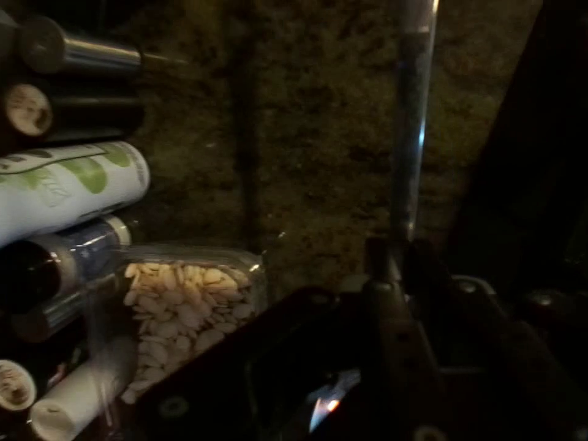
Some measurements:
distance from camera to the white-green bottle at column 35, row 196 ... 25.6 centimeters
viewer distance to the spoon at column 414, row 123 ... 15.3 centimeters
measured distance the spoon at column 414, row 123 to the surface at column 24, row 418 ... 34.9 centimeters
